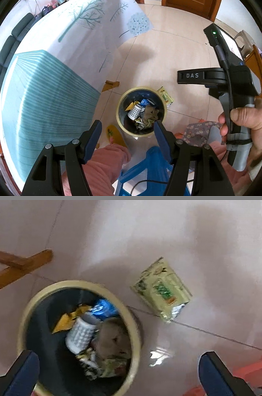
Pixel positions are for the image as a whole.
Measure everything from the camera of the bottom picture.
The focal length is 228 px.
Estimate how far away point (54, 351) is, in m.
0.507
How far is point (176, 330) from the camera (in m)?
0.596
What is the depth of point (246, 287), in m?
0.558
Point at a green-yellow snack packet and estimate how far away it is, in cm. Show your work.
Pixel: (162, 288)
Opposite edges: (144, 270), (181, 309)
Size in the image = sqrt((181 - 144)^2 + (309 - 270)^2) = 54 px
True size ≈ 14.4 cm
Depth = focal length * true size / size in the image = 228 * 14.4 / 54 = 60.8 cm
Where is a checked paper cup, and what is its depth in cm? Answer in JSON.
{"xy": [81, 333], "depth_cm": 52.4}
